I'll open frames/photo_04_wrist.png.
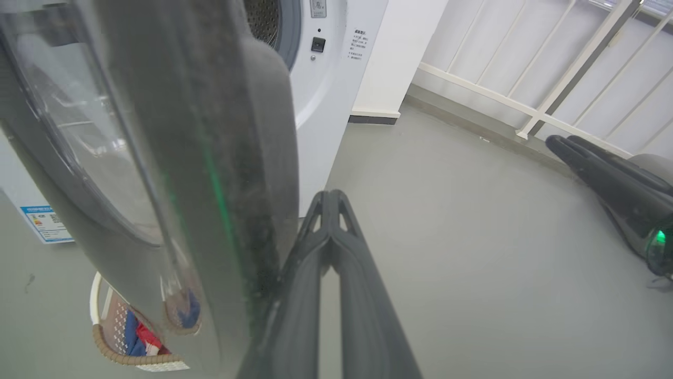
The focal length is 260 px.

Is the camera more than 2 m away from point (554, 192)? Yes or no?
no
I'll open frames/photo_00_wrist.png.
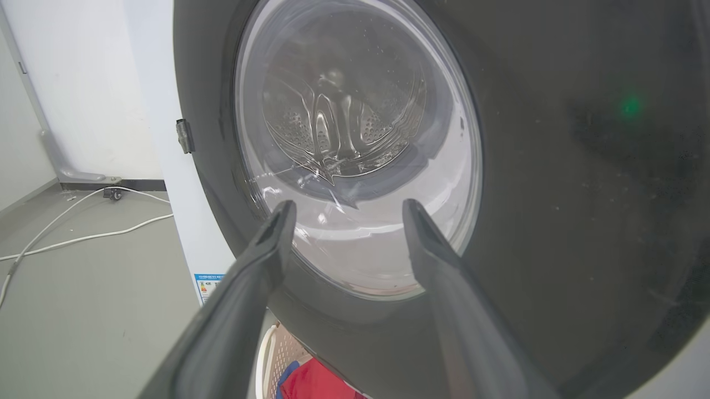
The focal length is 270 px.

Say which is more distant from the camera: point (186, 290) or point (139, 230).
point (139, 230)
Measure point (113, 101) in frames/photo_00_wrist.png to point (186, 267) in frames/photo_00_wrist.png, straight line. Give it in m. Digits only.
0.63
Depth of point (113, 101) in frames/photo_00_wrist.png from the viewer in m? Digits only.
0.88
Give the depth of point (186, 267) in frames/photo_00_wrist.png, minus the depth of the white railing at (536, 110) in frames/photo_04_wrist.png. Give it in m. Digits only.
-0.81
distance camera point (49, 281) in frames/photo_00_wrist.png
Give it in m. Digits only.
0.66
